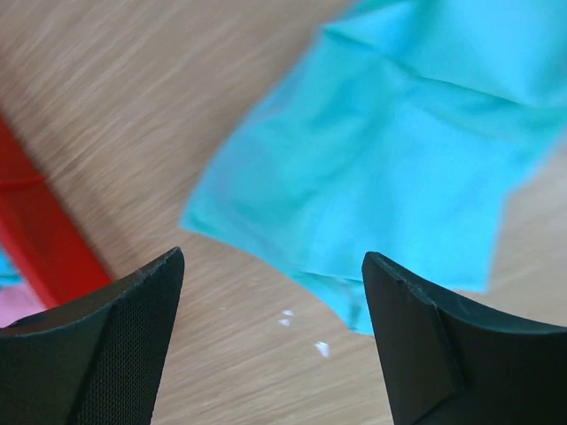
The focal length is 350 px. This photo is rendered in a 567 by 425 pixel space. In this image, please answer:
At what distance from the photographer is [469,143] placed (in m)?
0.233

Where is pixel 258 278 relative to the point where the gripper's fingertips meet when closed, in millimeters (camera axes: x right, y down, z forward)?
(-20, 38, 158)

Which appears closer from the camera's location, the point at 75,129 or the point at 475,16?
the point at 475,16

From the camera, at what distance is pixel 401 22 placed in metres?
0.208

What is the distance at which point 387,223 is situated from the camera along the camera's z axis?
0.248 m

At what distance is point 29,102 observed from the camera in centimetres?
31.8

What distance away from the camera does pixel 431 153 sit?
0.239 m

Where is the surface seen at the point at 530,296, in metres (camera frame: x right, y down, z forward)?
(0.185, 0.061, 0.258)

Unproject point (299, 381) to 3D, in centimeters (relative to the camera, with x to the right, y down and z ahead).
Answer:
(1.4, 15.6, 32.4)

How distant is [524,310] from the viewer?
26.1cm

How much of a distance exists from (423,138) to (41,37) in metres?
0.330

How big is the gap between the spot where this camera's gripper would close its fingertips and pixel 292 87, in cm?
13.1

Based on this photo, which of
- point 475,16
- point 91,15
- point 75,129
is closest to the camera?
point 475,16

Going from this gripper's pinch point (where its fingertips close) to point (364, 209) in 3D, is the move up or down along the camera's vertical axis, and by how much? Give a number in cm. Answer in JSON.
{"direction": "up", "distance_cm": 2.2}

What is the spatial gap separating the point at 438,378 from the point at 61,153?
14.07 inches

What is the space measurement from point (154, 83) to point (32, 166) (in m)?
0.152

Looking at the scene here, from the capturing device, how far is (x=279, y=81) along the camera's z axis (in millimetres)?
262

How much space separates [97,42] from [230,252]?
210mm

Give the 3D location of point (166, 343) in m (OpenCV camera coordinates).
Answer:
(-0.044, 0.048, 0.129)

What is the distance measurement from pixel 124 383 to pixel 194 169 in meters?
0.223

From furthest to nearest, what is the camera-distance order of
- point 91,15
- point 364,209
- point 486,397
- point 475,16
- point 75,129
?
point 75,129, point 91,15, point 364,209, point 475,16, point 486,397

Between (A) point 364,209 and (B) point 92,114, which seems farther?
(B) point 92,114

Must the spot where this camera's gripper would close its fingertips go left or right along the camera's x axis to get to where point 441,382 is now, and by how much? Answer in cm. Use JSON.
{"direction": "right", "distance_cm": 4.1}

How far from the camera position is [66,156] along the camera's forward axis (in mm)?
322

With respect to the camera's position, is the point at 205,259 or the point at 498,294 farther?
the point at 205,259

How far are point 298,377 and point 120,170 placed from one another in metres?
0.251

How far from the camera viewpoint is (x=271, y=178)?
0.253m
